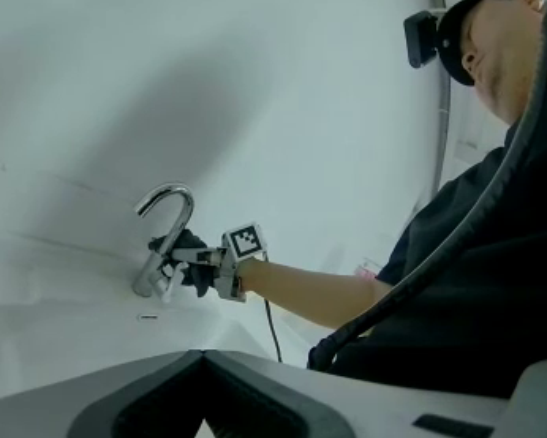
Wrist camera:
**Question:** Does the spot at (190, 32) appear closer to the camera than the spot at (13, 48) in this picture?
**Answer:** Nope.

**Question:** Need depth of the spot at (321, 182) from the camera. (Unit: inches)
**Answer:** 36.3 in.

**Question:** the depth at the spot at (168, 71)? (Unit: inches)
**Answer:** 14.4 in.

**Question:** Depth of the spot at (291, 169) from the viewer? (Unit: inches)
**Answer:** 29.6 in.

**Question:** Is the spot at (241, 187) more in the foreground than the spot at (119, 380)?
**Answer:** Nope.

